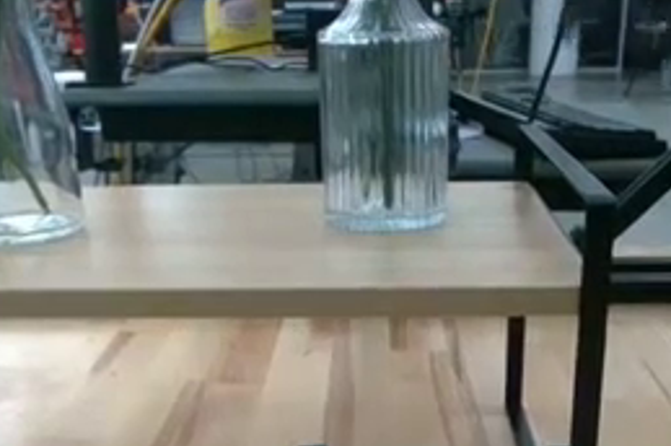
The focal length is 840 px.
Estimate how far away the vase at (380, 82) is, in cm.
39.0
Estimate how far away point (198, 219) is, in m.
0.423
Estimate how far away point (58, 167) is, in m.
0.390
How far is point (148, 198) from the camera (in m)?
0.469
